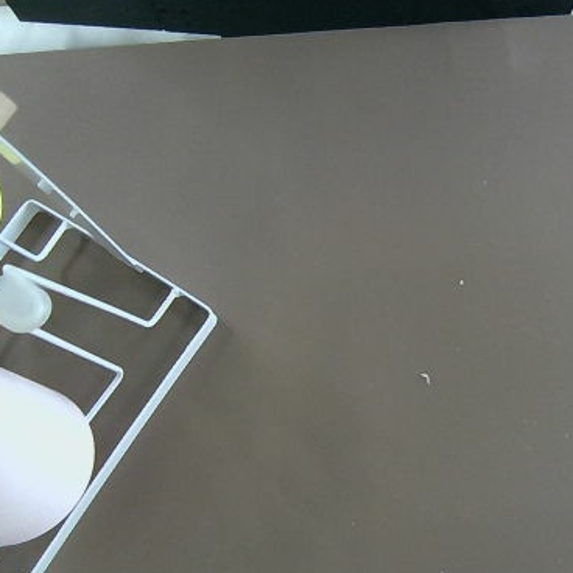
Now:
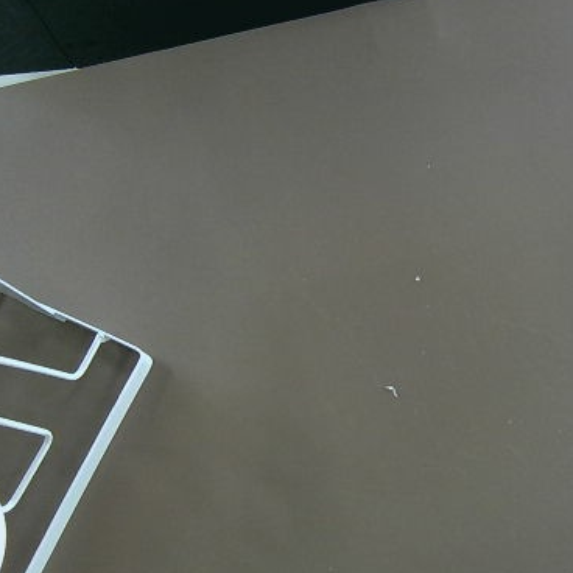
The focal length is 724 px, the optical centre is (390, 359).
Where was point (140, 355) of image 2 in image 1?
[209, 314]
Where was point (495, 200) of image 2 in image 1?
[540, 222]
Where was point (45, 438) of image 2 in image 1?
[117, 373]
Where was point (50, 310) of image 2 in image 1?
[132, 261]
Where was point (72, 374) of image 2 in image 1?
[146, 321]
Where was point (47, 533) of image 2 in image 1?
[109, 459]
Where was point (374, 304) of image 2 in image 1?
[420, 299]
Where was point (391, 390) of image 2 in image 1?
[425, 377]
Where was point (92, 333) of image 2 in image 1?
[167, 288]
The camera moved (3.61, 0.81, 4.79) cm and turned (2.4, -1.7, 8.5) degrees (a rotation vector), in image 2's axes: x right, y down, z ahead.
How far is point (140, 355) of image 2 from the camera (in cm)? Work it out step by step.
Match in image 1: (209, 314)
Lens distortion: small
With the camera's turn undone = (209, 314) rotated by (-2.4, 1.7, -8.5) degrees = (229, 370)
Parallax in x = 229 - 140 = 89 px
Pixels from centre = 229 - 390 = -161 px
Depth = (focal length * move right - pixels from centre * move ahead) / parallax = (724 * 3.61 - (-161) * 4.79) / 89 = (2613.64 - (-771.19)) / 89 = 3384.83 / 89 = 38.0 cm
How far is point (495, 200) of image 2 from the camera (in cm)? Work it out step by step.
Match in image 1: (540, 222)
Lens distortion: small
With the camera's turn undone = (540, 222) rotated by (-2.4, 1.7, -8.5) degrees = (542, 230)
Parallax in x = 542 - 495 = 47 px
Pixels from centre = 542 - 390 = 152 px
Depth = (focal length * move right - pixels from centre * move ahead) / parallax = (724 * 3.61 - 152 * 4.79) / 47 = (2613.64 - 728.08) / 47 = 1885.56 / 47 = 40.1 cm
